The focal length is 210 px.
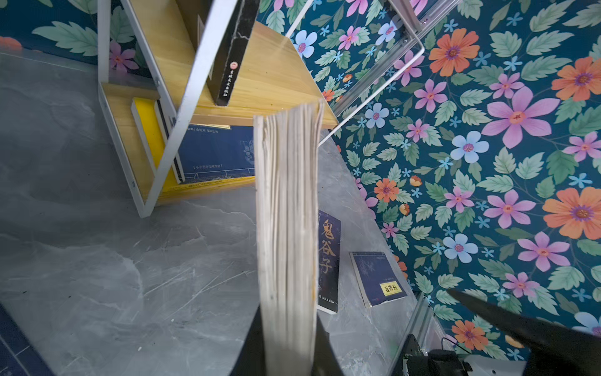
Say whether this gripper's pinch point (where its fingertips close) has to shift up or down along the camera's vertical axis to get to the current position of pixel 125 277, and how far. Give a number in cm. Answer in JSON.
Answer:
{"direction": "down", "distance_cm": 5.1}

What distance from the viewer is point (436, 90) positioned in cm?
66.8

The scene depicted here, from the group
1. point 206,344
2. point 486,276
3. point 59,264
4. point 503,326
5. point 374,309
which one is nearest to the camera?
point 503,326

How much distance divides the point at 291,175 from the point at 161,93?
164 mm

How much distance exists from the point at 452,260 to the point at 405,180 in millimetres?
285

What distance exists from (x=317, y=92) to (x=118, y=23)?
34.9 cm

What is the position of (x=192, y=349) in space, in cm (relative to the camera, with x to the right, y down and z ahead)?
(-12.4, 19.4, 27.4)

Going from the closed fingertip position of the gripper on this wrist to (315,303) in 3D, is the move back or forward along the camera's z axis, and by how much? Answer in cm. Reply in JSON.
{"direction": "back", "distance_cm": 3.1}

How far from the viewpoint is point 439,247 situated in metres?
0.713

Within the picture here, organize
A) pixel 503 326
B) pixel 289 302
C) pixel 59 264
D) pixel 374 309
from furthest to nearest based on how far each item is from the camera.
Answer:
1. pixel 374 309
2. pixel 59 264
3. pixel 503 326
4. pixel 289 302

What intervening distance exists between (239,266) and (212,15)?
33.2cm

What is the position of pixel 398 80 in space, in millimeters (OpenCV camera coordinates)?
(389, -362, 737)

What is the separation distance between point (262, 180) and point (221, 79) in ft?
0.471

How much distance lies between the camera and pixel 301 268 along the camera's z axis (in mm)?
64

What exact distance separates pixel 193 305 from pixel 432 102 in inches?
32.53

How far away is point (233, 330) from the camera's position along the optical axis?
1.029 ft

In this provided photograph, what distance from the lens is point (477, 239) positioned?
2.106ft

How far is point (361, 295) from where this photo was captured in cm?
53.7

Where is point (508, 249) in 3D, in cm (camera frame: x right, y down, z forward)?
(63.1, 15.9, 59.9)

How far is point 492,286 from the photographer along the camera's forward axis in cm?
63.1

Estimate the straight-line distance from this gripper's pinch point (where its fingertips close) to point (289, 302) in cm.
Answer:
3.7

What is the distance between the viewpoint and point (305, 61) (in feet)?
1.980

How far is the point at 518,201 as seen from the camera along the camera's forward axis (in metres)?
0.574

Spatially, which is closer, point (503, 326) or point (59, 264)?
point (503, 326)

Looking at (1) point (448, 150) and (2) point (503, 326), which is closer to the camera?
(2) point (503, 326)

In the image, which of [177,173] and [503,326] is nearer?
[503,326]

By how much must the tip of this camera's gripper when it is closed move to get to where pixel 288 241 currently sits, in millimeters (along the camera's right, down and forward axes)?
(1, -36, -28)
